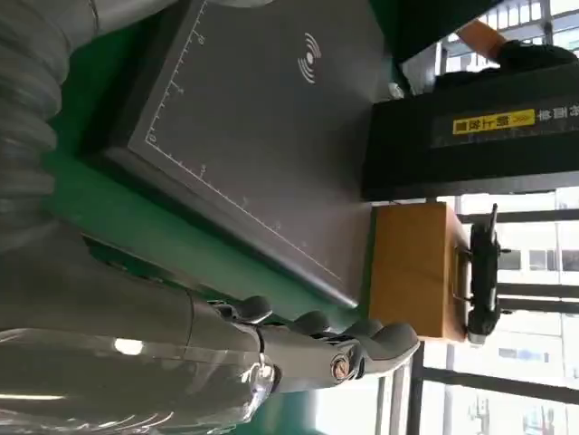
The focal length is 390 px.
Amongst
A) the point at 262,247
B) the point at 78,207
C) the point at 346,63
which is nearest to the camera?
the point at 78,207

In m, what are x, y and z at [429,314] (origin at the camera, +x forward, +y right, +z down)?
(0.560, 0.205, 0.143)

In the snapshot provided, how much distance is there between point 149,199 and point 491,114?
405 millimetres

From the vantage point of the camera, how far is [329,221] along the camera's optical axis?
1.502 ft

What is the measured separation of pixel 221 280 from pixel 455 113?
360 mm

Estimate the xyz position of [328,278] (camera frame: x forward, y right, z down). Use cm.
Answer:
(45.3, 4.6, 7.1)

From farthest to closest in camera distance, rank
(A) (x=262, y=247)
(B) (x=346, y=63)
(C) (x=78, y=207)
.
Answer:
(B) (x=346, y=63)
(A) (x=262, y=247)
(C) (x=78, y=207)

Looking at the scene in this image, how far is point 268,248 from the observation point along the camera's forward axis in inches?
14.37

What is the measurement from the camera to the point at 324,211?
0.448m

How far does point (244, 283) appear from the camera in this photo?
37.8cm

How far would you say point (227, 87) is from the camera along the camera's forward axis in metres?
0.321

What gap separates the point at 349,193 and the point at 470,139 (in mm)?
163

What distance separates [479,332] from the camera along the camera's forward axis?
23.29 inches

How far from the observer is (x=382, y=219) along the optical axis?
24.38 inches

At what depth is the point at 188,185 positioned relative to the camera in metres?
0.287

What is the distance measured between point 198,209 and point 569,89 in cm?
43.1

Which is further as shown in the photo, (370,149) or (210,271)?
(370,149)

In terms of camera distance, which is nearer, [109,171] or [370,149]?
[109,171]

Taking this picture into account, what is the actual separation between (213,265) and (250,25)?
0.695ft

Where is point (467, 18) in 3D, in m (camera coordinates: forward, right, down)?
(0.640, 0.301, -0.336)

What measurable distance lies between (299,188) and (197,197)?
0.138 meters

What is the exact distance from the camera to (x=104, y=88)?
268 mm

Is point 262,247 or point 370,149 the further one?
point 370,149
